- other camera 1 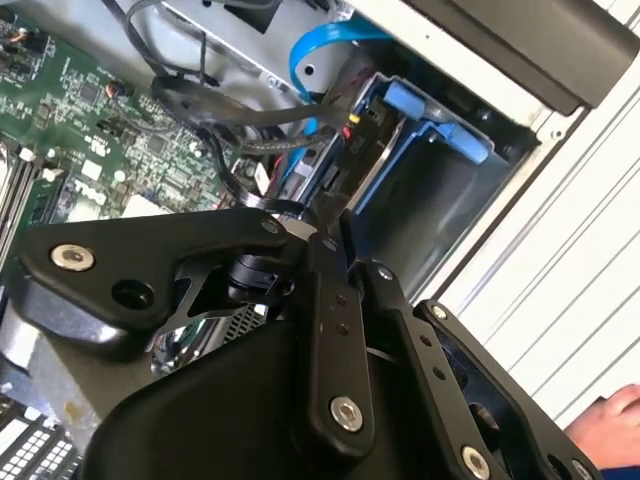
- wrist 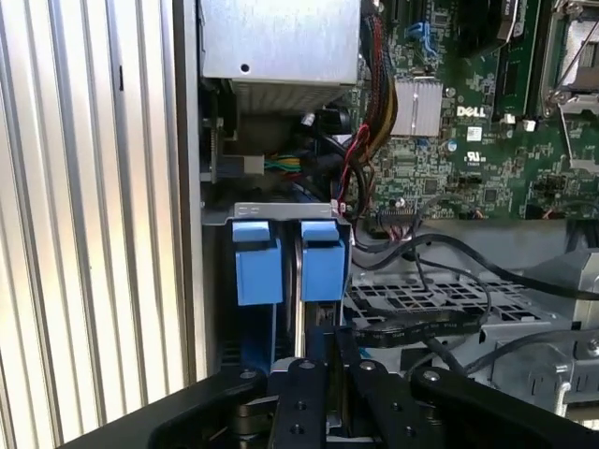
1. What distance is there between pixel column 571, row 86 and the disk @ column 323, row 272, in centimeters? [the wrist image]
29.9
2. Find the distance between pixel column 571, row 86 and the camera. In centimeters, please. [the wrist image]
31.4
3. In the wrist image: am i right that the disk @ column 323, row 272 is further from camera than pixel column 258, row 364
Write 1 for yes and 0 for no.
0
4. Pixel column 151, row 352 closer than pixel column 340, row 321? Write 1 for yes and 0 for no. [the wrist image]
0
